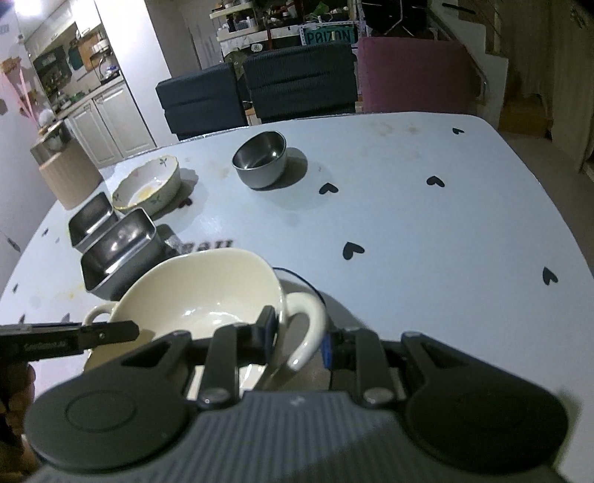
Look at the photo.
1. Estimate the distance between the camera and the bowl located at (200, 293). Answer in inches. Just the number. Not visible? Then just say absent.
7.9
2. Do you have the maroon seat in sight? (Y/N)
Y
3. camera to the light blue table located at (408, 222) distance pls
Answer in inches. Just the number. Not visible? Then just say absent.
12.4
